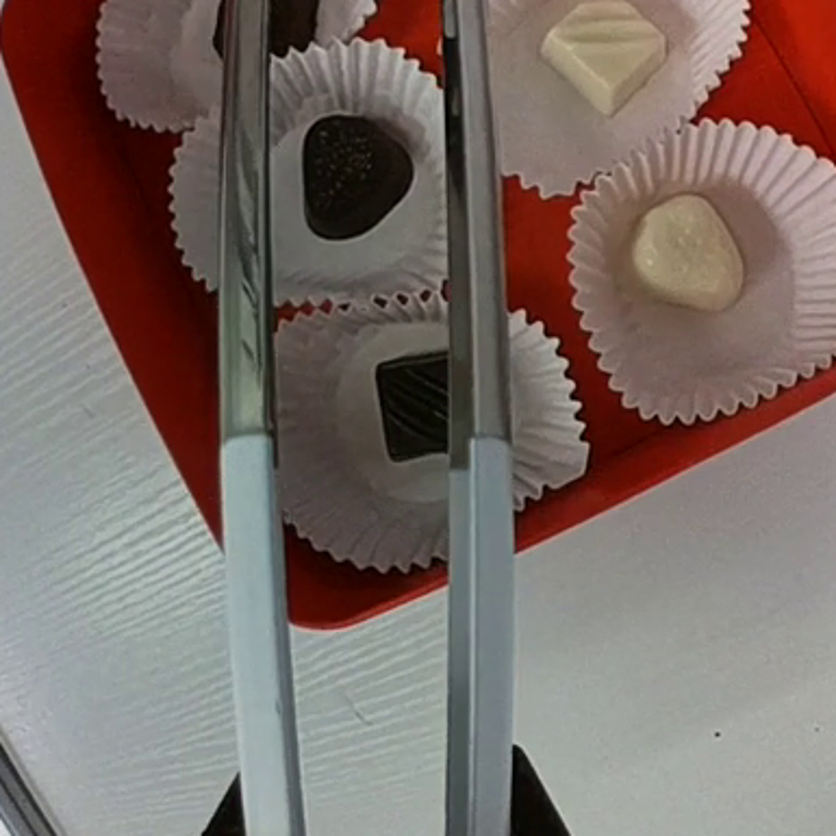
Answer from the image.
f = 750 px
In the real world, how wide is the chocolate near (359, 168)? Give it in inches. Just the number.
1.1
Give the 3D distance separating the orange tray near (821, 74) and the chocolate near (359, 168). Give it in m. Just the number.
0.124
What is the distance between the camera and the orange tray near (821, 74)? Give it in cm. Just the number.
15.5
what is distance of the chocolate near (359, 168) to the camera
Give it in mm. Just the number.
183
